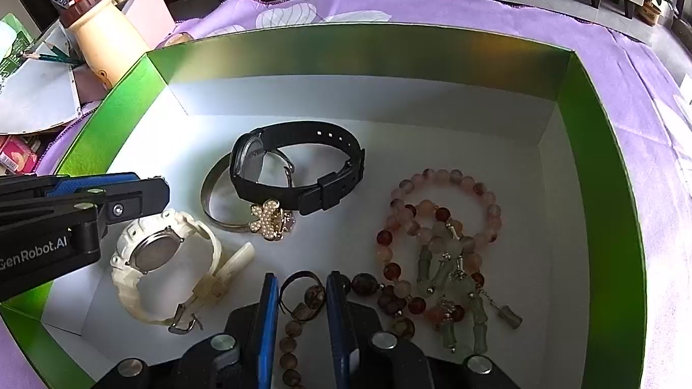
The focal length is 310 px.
1. Panning a tight window horizontally from the gold brooch toward the cream watch seen at (149, 242): is that a pan to the right or left?
left
2. To slide the black watch seen at (324, 194) horizontally in the image until it touches the cream watch seen at (149, 242), which way does the black watch seen at (324, 194) move, right or left?
left
